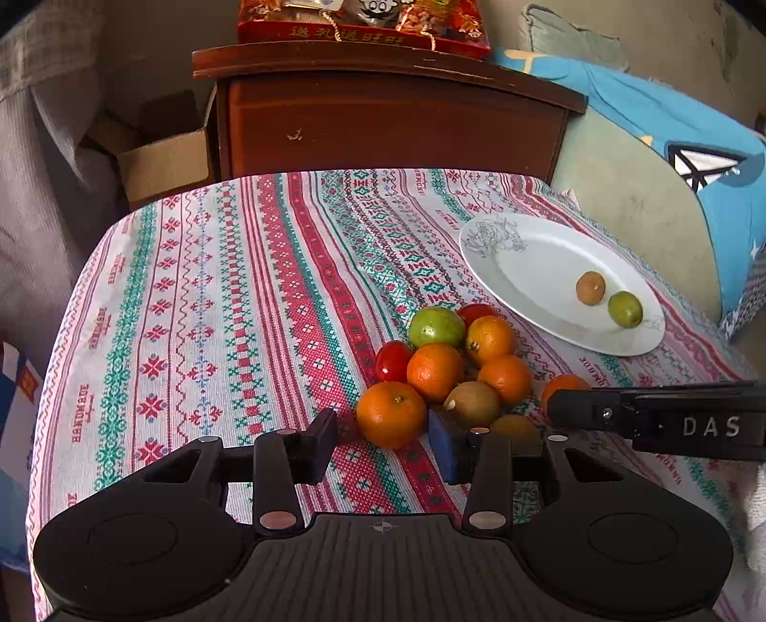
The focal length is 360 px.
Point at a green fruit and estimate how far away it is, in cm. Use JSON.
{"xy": [434, 325], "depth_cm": 19.7}
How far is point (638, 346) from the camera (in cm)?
21.9
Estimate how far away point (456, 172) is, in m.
0.396
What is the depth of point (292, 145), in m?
0.310
